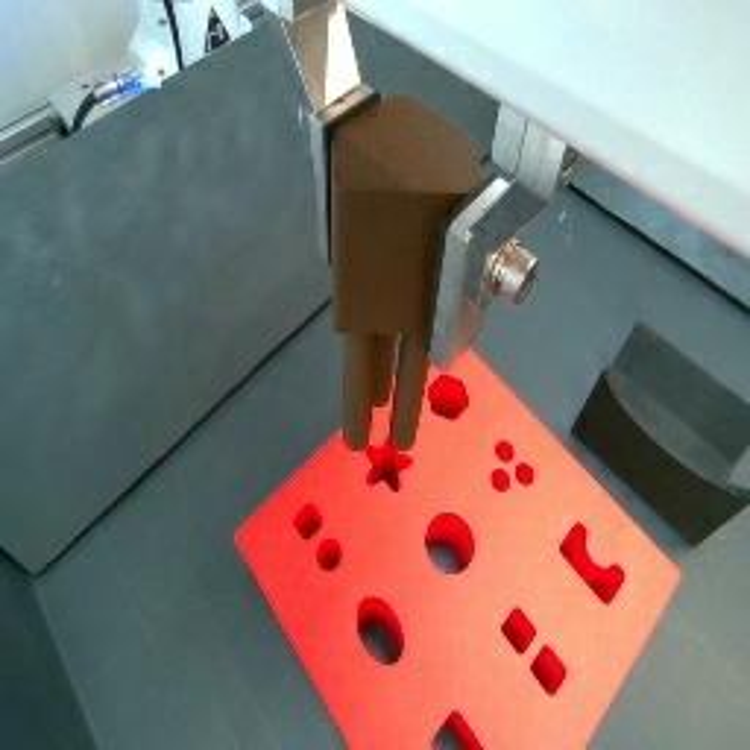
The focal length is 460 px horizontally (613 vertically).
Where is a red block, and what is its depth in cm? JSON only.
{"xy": [481, 584], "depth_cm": 31.6}
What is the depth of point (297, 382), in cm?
44.9
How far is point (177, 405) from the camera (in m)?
0.412
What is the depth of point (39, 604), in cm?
35.8
